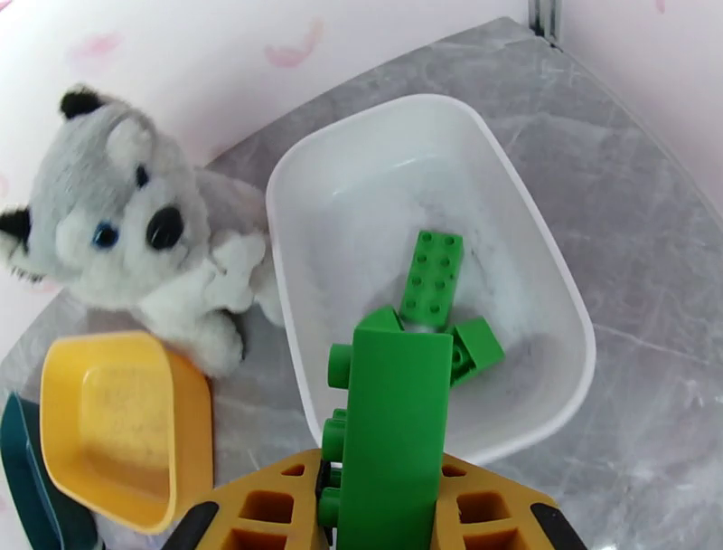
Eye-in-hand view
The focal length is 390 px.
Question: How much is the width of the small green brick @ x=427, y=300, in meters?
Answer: Approximately 0.033 meters.

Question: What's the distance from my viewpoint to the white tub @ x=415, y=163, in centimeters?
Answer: The camera is 30.9 centimeters from the white tub @ x=415, y=163.

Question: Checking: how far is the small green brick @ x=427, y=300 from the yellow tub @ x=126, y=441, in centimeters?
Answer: About 32.4 centimeters apart.

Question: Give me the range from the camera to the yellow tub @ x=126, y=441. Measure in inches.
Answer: 11.6 inches or so.

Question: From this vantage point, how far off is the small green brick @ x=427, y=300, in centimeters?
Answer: 24.8 centimeters, roughly.

